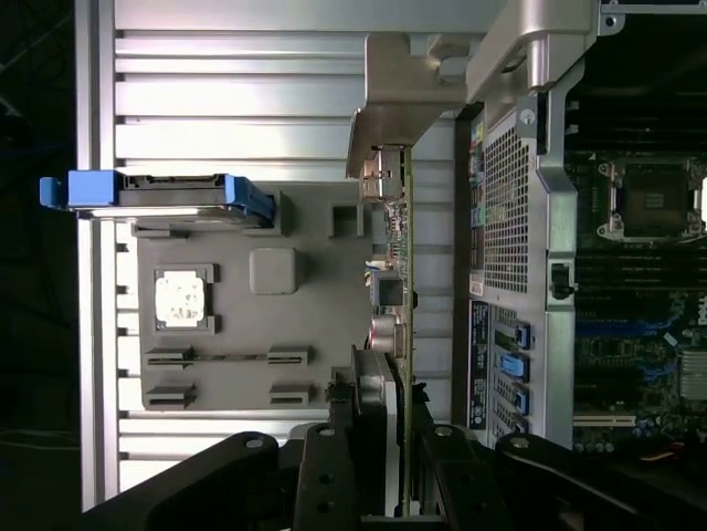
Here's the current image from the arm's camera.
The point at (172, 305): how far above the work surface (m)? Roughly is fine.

0.02 m

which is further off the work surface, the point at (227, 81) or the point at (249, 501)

the point at (249, 501)

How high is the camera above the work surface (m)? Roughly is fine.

0.40 m

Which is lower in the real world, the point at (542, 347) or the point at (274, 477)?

the point at (542, 347)

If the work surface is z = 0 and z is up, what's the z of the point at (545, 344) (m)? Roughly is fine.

0.16 m

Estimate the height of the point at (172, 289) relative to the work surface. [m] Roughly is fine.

0.02 m

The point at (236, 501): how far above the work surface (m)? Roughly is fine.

0.31 m

